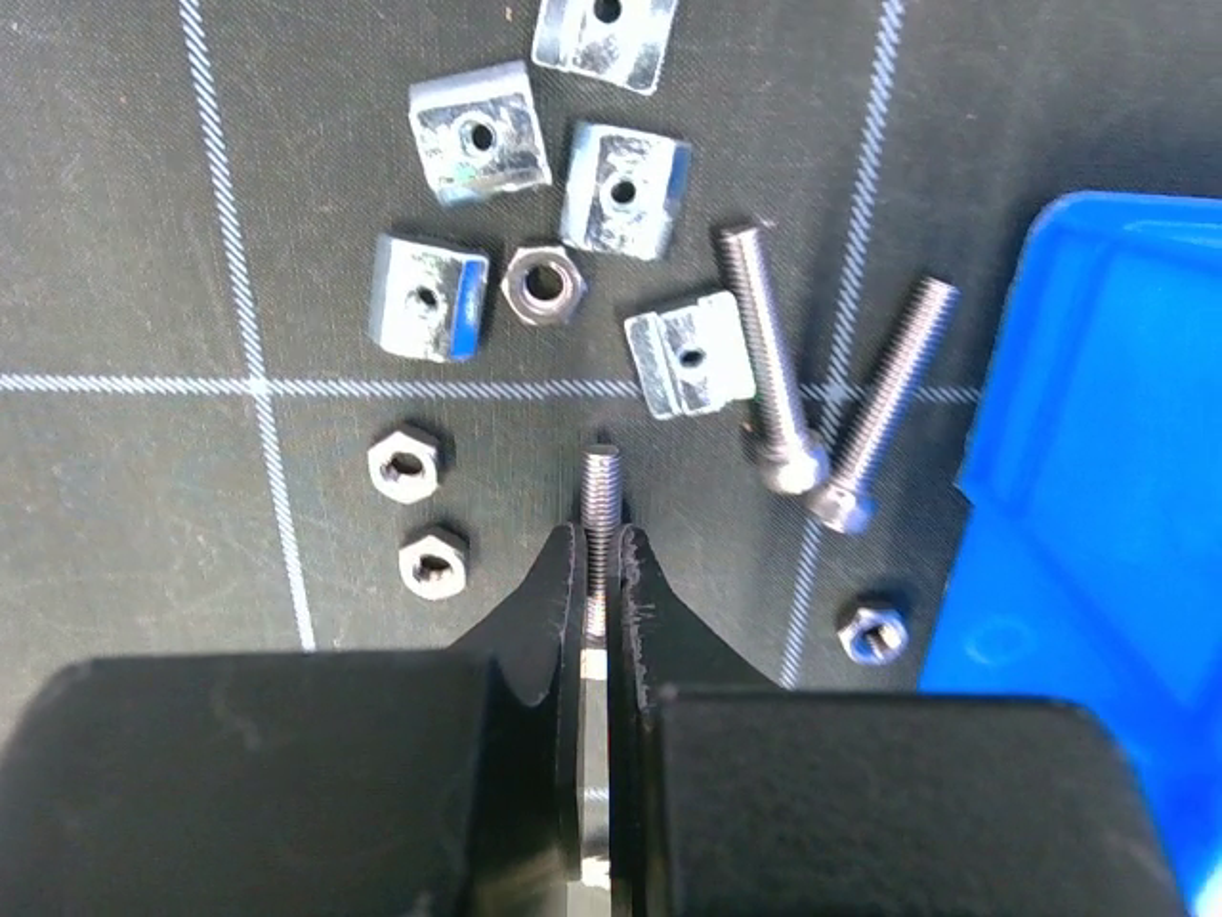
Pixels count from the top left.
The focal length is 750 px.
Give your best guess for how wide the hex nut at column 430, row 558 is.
1.4 cm
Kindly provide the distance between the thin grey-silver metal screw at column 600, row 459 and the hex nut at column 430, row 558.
4.3 cm
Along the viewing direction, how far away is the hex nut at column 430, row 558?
15.6 cm
